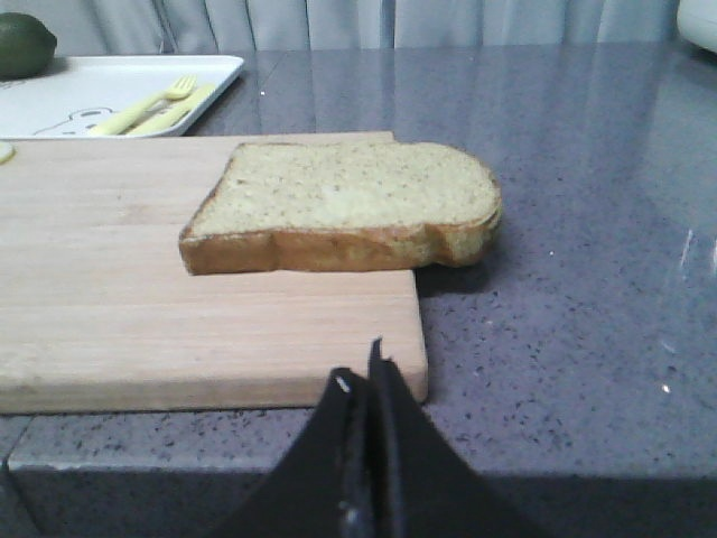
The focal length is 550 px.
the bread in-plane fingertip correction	Left by 1 centimetre, up by 0 centimetres.
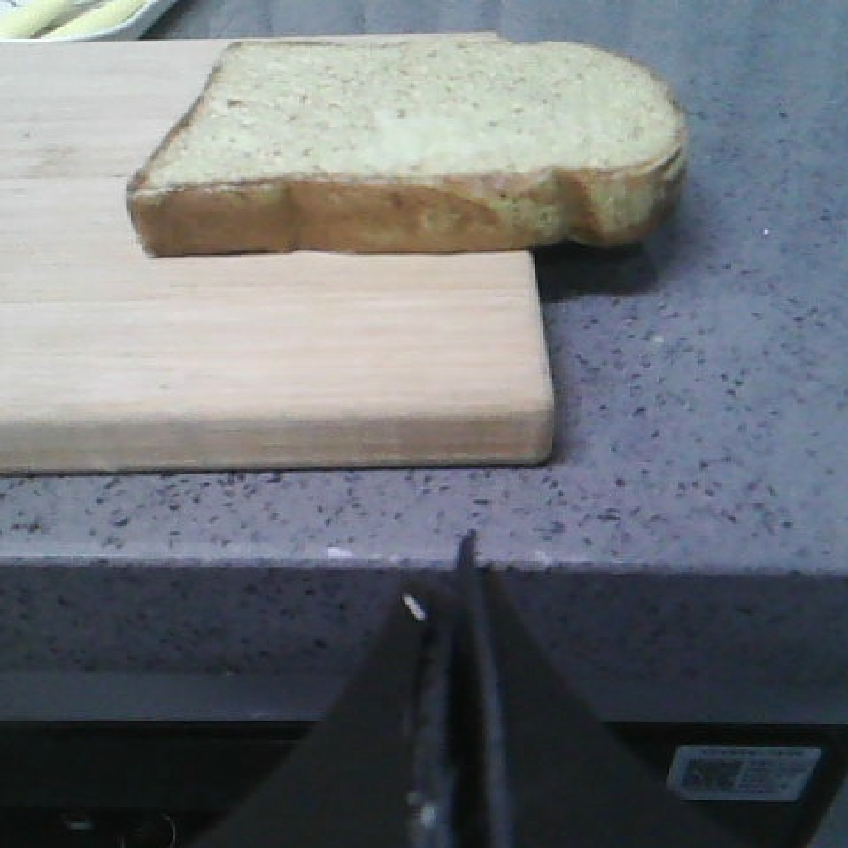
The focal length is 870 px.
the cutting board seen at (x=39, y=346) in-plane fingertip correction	Left by 9 centimetres, up by 1 centimetre.
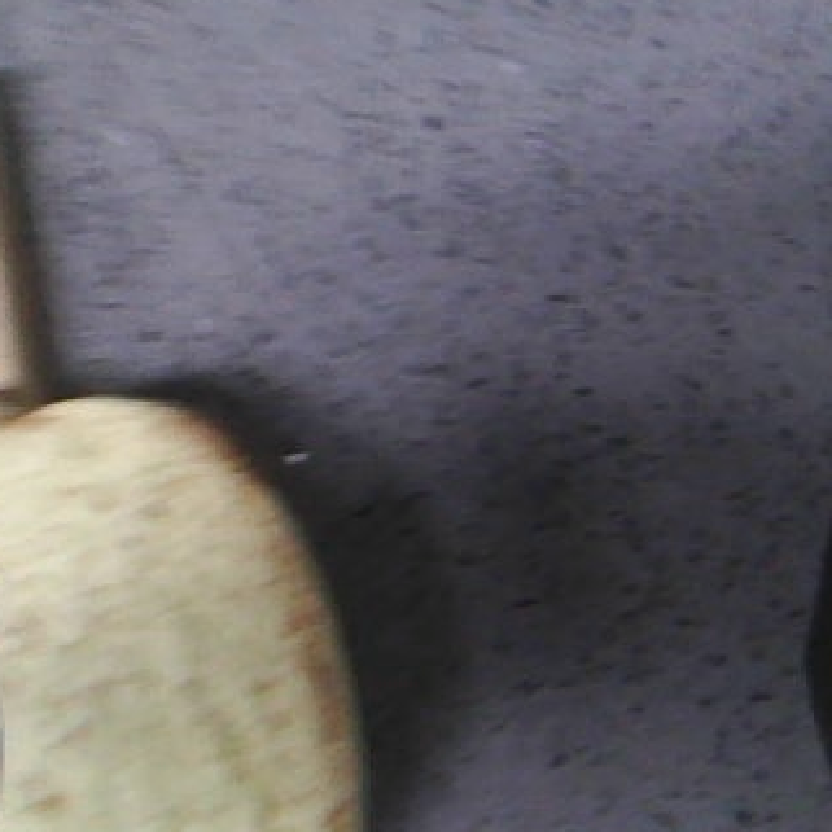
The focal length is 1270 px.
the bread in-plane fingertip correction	Left by 3 centimetres, down by 7 centimetres.
